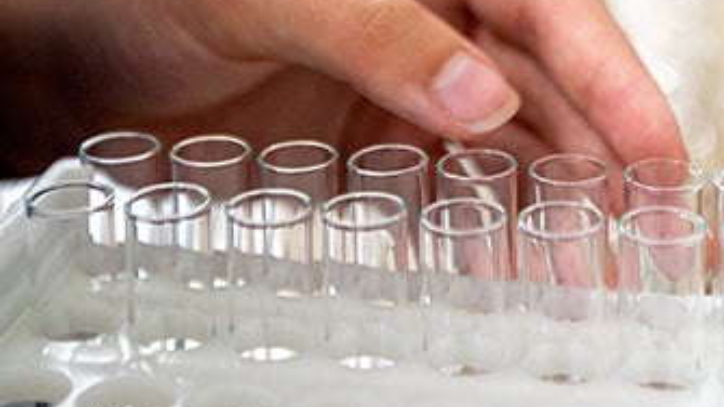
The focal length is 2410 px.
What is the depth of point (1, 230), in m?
0.355
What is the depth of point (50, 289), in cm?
35.7
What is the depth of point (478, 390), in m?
0.341
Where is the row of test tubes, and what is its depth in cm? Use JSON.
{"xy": [528, 265], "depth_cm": 35.5}
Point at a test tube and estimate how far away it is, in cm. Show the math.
Position in the image: (662, 295)
Opposite edges: (662, 206), (662, 386)
Size in the image = 386 − 206 = 180 px
True size ≈ 2.6 cm
Distance = focal length × true size / size in the image = 2410 × 2.6 / 180 = 34.8 cm
